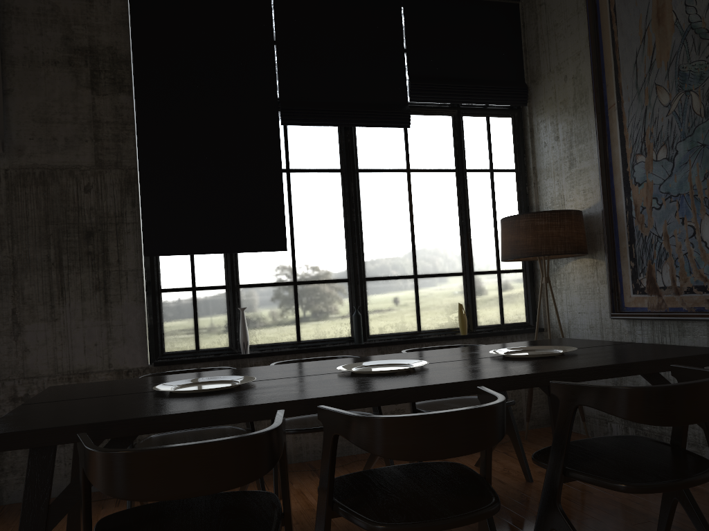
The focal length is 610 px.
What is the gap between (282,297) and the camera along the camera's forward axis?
18.2 ft

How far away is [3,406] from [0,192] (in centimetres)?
168

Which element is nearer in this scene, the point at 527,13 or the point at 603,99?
the point at 603,99

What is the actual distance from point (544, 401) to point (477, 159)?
8.33 feet

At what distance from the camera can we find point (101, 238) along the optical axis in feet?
16.5

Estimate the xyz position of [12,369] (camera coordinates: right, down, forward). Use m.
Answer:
(-2.68, 0.66, 4.81)

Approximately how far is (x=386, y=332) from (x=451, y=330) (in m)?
0.68

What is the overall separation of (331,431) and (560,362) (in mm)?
1498

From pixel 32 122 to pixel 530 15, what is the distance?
15.7ft

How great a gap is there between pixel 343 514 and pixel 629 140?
396cm

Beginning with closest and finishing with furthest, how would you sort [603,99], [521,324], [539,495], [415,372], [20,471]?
[415,372] → [539,495] → [20,471] → [603,99] → [521,324]

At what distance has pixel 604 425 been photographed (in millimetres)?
5500

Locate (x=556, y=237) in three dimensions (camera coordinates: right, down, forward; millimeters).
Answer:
(1701, -403, 5173)

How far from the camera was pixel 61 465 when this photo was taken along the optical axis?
488cm

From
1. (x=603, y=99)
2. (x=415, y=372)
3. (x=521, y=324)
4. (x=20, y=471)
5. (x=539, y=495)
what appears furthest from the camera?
(x=521, y=324)

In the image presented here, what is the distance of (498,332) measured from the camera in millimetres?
6017

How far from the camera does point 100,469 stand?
1.94m

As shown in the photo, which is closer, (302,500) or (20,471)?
(302,500)

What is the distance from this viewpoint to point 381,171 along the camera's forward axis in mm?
5885

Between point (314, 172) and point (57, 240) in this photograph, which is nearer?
point (57, 240)

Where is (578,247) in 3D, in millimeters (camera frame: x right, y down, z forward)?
(1908, -325, 5227)

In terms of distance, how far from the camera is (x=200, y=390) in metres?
3.04

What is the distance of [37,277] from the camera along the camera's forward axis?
489cm
